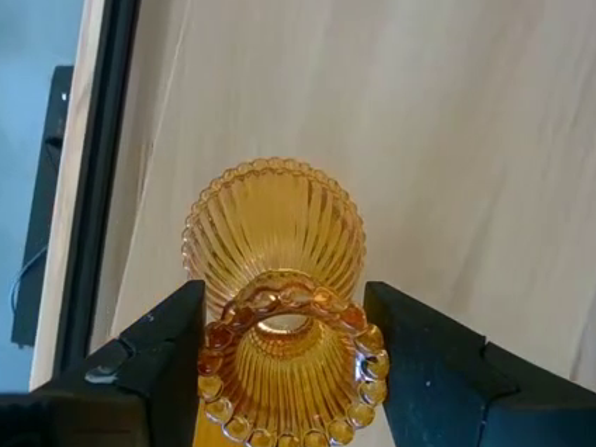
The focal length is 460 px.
the point at (211, 397) depth (centimetres) ... 9.0
the point at (340, 21) observed depth (centimetres) ... 18.9
more distant of the point at (241, 378) / the point at (210, 75) ... point at (210, 75)
the point at (484, 10) to the point at (211, 397) straight line (centimetres) ... 18.2
the point at (568, 75) distance from viewpoint (centimetres) ... 19.4
depth of the point at (509, 298) (centimetres) ... 19.4
